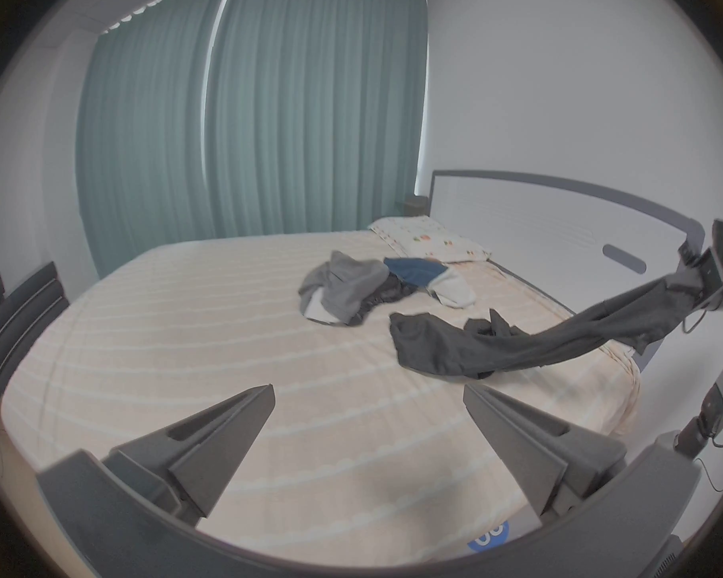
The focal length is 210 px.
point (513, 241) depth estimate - 29.3 inches
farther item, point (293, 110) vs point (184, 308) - Point (293, 110)
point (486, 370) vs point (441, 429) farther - Point (486, 370)
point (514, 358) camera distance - 11.6 inches
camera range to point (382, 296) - 23.0 inches
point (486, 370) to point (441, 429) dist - 5.3 inches
